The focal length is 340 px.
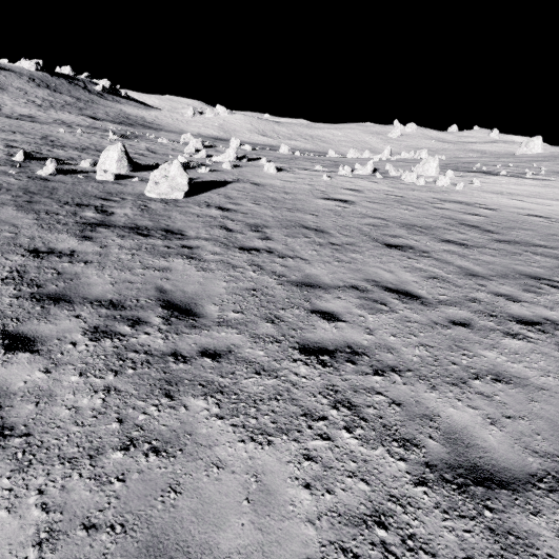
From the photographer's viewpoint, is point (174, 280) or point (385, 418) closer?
point (385, 418)

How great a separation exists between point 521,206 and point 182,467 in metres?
18.2

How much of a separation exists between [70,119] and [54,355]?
54.8m

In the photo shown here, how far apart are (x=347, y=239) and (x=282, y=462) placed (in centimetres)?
737

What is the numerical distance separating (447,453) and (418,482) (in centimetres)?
52

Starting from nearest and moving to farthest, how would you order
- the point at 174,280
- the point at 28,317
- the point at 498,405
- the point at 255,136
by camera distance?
the point at 498,405 < the point at 28,317 < the point at 174,280 < the point at 255,136

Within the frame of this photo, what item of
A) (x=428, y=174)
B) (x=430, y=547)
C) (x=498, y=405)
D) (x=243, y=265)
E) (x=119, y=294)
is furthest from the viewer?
(x=428, y=174)

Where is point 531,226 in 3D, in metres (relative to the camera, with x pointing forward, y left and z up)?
(12.38, -9.56, 2.00)

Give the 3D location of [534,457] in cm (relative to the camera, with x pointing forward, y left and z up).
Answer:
(320, -253, -176)

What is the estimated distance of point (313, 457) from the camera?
120 inches

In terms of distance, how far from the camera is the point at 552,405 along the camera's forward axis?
389 centimetres

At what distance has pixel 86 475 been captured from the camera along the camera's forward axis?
9.02 ft

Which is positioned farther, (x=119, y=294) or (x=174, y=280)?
(x=174, y=280)

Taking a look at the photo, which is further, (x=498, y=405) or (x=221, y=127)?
(x=221, y=127)

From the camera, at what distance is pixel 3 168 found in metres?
14.2

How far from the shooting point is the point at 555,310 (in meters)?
6.34

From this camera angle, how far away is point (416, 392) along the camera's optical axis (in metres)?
3.94

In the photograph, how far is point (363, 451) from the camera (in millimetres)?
3138

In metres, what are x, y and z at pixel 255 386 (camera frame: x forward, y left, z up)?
(3.83, 0.27, -1.22)

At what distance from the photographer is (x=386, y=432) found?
3362 millimetres

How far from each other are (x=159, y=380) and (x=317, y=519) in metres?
2.18

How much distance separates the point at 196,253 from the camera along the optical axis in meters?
7.59

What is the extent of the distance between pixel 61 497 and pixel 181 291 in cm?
357
